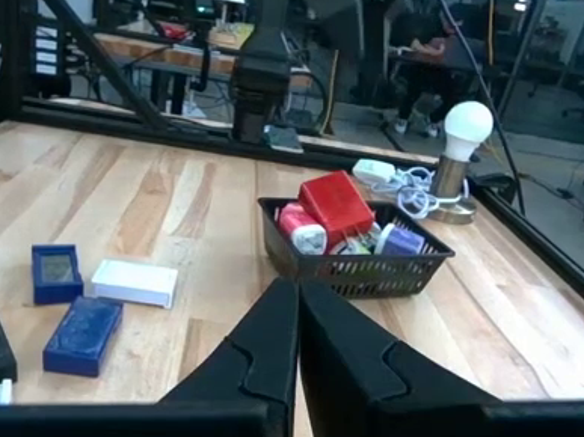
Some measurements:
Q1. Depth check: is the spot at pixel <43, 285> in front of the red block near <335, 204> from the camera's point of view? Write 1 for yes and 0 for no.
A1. 1

